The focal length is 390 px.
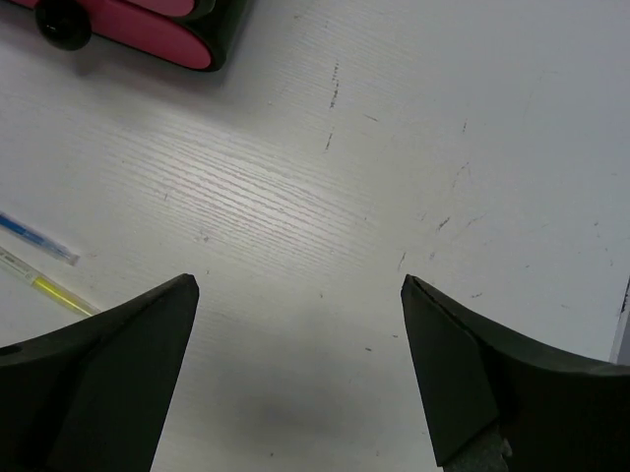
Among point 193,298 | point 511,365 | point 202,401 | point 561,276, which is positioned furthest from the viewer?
point 561,276

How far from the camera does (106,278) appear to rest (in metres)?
0.260

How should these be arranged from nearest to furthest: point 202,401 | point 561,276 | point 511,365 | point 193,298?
1. point 511,365
2. point 193,298
3. point 202,401
4. point 561,276

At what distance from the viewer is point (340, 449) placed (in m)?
0.271

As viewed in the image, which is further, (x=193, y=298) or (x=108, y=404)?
(x=193, y=298)

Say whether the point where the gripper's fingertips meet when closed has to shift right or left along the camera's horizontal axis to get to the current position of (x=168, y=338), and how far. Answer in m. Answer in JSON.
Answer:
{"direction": "left", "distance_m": 0.040}

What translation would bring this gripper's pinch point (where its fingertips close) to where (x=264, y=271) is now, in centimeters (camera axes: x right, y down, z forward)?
(-3.0, 0.5, 12.5)

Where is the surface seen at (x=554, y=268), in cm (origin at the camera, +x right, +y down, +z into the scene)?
(19.0, 2.2, 30.3)

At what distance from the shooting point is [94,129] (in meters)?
0.267

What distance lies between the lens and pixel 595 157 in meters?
0.316

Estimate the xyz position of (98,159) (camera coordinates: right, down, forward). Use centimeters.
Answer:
(-15.0, -5.7, 26.6)

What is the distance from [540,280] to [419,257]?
0.333 feet

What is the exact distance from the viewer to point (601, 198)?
31.4 centimetres

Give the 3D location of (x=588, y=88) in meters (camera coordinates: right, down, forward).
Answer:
(0.229, -0.129, 0.320)

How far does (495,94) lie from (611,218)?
0.460 feet

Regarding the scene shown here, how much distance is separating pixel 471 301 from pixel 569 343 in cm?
8.9

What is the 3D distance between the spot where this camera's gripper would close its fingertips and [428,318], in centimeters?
5.2

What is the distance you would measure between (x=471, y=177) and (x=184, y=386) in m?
0.261

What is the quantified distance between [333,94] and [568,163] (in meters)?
0.201

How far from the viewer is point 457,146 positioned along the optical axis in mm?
300

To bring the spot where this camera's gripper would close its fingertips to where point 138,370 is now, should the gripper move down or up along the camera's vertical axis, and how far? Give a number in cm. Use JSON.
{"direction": "down", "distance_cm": 1.8}

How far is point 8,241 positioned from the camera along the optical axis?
9.99 inches

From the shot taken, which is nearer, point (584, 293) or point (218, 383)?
point (218, 383)

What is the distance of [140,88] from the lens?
273 millimetres

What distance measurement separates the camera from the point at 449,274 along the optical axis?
29.1cm
